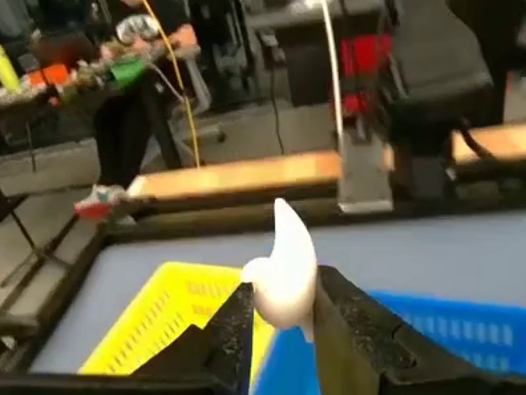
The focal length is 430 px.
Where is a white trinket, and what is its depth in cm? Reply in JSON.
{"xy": [284, 258], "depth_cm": 10.7}
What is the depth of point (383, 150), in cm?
50.8
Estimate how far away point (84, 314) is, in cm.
43.1
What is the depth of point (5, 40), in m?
3.265
